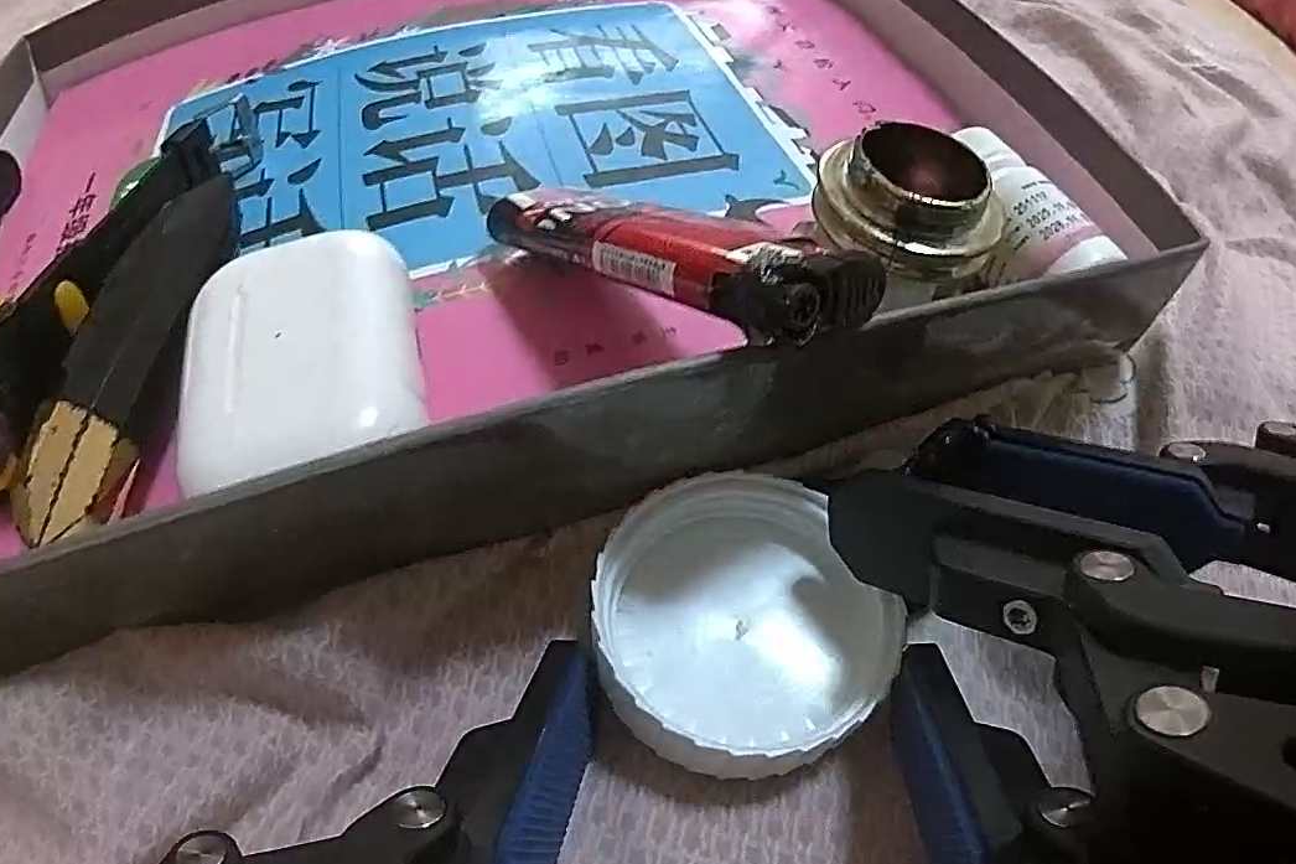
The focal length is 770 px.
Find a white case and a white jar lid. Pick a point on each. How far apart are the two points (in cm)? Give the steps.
White case: pixel (299, 358), depth ≈ 10.2 cm
White jar lid: pixel (747, 621), depth ≈ 11.8 cm
Offset in the image plane ≈ 8.0 cm
Depth offset = 11.8 - 10.2 = 1.6 cm
Distance = √(offset in the image plane² + depth offset²) = √(8.0² + 1.6²) = 8.2 cm
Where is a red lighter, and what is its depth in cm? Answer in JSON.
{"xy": [664, 259], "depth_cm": 10.6}
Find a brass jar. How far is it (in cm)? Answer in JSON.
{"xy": [906, 210], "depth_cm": 12.5}
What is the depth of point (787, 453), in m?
0.137
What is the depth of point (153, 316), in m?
0.106
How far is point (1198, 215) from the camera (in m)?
0.229
